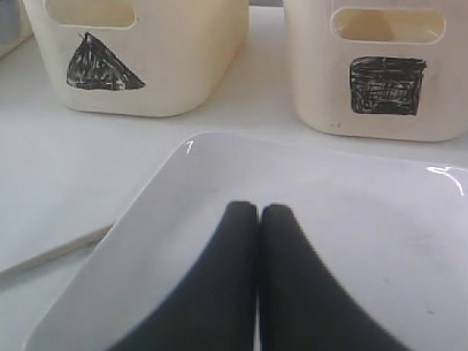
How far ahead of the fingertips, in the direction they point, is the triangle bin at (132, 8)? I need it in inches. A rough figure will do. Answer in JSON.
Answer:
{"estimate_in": 14}
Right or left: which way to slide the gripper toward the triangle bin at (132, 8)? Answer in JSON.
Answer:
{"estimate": "left"}
